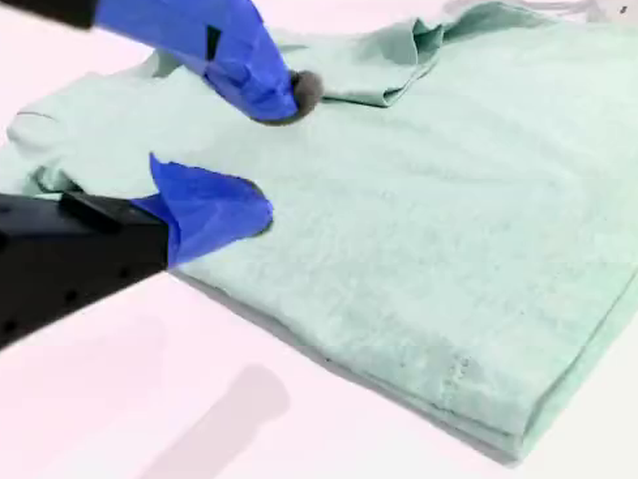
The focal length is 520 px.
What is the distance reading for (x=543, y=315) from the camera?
220 millimetres

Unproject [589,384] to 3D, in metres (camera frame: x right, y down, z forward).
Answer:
(0.101, 0.054, 0.198)

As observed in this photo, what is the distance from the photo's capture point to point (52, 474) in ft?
0.643

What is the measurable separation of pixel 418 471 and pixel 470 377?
0.042 meters

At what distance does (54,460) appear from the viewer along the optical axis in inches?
7.91

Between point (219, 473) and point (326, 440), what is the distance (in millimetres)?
41

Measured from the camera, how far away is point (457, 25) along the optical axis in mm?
437

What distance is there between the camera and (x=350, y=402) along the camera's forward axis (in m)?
0.204

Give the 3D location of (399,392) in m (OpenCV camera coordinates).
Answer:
(0.032, 0.060, 0.205)

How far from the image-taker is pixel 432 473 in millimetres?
179

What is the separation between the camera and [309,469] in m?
0.185

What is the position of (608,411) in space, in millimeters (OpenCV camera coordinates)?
(103, 62, 188)

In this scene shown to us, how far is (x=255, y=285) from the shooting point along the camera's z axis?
0.253 meters

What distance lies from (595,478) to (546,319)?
6.5 cm

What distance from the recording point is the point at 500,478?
6.89 inches

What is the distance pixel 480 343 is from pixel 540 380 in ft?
0.084

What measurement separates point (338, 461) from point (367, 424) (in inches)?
0.69
